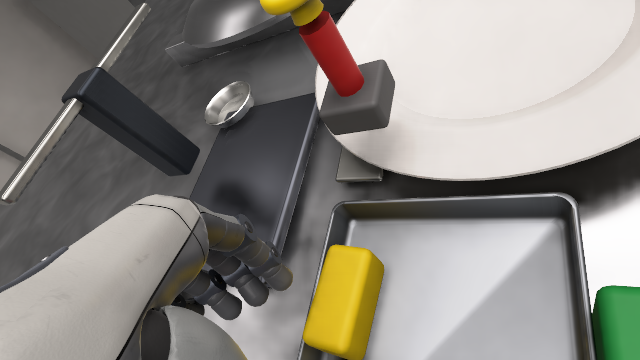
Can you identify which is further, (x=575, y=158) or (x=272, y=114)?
(x=272, y=114)

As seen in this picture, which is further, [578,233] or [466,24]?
[466,24]

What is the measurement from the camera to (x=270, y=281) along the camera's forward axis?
19.7 cm

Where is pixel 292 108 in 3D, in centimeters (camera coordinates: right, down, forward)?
(-2.5, -6.5, 33.6)

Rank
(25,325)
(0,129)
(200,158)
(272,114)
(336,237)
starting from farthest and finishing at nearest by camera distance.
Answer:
(0,129) → (200,158) → (272,114) → (336,237) → (25,325)

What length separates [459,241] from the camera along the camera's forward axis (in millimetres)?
206

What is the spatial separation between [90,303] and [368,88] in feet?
0.491

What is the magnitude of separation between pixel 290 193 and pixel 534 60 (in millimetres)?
183

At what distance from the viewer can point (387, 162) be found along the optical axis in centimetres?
22.2

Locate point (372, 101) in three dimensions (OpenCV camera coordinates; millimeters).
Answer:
(26, -38, 179)

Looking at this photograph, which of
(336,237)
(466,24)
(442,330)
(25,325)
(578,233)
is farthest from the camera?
(466,24)

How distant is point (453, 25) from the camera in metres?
0.275

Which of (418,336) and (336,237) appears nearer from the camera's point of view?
(418,336)

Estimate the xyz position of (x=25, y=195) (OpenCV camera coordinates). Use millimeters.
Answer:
(-466, 24, 580)

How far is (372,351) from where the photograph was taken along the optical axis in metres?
0.197

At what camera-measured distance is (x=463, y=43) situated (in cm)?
26.0

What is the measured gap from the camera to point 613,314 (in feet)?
0.396

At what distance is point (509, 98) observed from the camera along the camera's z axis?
218 millimetres

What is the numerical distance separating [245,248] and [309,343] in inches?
2.35

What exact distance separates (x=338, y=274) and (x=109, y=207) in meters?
0.344

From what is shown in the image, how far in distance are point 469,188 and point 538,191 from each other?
0.036 meters

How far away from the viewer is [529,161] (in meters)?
0.180
